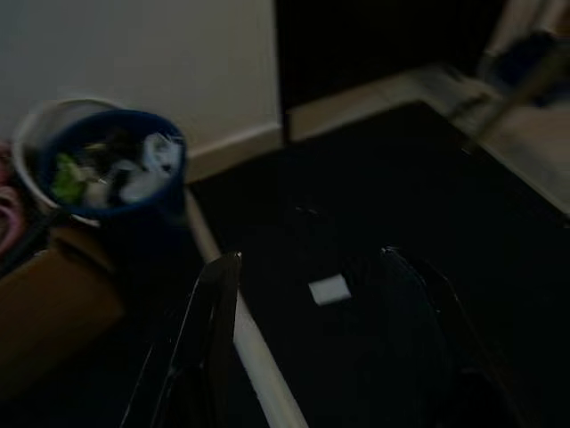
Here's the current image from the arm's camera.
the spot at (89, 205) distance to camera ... 752 millimeters
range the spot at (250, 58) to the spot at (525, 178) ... 903 millimeters
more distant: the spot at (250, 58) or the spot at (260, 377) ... the spot at (250, 58)
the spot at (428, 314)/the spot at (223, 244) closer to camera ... the spot at (428, 314)
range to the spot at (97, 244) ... 788 millimeters
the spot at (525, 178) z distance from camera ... 1127 millimeters
